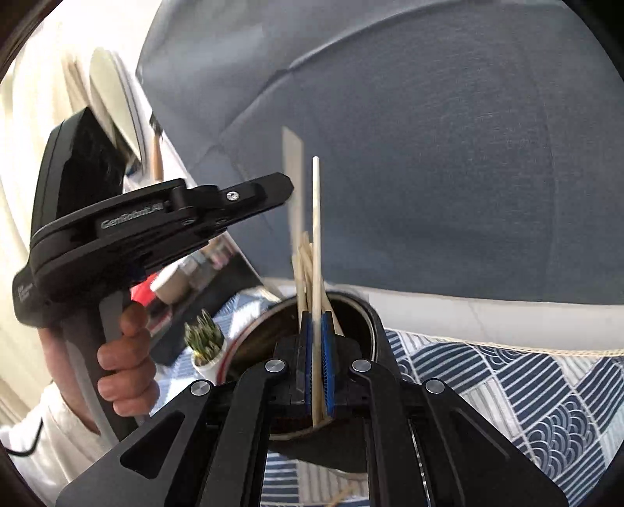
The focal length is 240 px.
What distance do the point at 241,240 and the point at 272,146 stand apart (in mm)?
286

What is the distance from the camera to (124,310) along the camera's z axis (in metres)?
0.095

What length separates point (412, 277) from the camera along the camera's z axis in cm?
29.2

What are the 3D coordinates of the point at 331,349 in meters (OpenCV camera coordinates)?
(0.008, 0.035, 0.090)

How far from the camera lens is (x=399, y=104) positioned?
159mm

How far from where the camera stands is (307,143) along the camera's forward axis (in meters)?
0.242

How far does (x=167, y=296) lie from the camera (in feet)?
1.666

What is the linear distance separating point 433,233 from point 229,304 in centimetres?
46.2

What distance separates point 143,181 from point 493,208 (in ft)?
2.975

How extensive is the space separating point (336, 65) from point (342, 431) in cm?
26.0

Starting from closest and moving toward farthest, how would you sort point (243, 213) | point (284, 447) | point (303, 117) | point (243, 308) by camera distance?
point (284, 447), point (243, 213), point (303, 117), point (243, 308)

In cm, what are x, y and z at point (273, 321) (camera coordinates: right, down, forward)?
(-2.7, 4.4, 16.7)

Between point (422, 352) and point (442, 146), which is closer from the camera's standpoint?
point (442, 146)

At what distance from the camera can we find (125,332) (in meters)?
0.093

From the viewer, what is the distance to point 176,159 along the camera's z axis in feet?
1.509

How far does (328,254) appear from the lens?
0.364 meters

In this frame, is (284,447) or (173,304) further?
(173,304)

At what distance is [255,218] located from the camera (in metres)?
0.415

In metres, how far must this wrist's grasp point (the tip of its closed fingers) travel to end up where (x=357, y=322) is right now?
0.027

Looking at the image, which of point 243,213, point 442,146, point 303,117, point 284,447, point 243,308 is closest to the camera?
point 284,447

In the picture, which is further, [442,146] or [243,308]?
[243,308]

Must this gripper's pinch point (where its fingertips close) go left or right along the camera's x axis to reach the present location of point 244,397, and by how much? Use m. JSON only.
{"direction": "left", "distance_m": 0.021}

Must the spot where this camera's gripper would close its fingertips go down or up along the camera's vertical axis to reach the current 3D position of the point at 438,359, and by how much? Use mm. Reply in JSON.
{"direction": "down", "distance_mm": 74}

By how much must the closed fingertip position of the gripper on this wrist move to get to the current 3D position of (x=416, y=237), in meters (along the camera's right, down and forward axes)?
(0.115, -0.062, 0.117)

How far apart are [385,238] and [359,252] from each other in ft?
0.169

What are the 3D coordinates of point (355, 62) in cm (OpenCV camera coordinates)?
(3.8, -16.8, 15.0)
